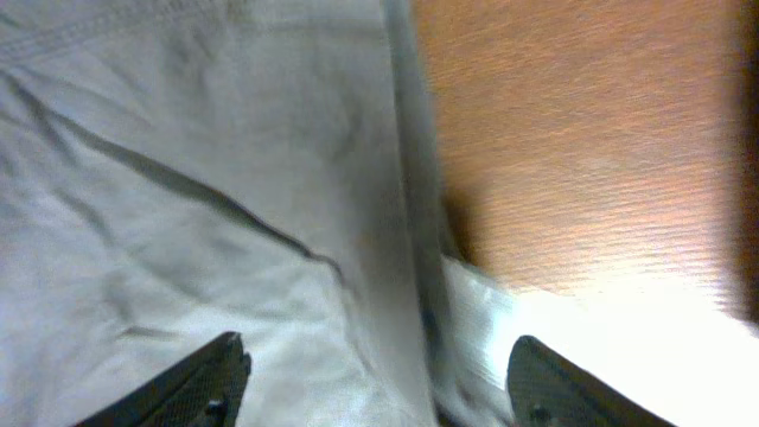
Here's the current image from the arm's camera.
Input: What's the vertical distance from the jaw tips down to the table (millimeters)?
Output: 69 millimeters
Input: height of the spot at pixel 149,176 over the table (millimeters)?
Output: 0 millimeters
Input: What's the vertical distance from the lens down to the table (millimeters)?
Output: 156 millimeters
